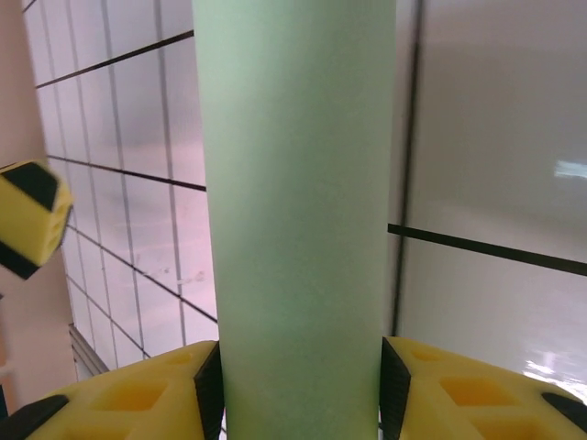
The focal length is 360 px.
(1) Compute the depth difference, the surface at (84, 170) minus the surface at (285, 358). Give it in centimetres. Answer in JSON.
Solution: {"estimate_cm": 37.6}
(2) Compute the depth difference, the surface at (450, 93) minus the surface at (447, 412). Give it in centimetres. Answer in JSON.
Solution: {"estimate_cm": 6.9}
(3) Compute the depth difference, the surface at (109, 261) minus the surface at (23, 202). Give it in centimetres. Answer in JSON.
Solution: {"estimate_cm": 24.8}
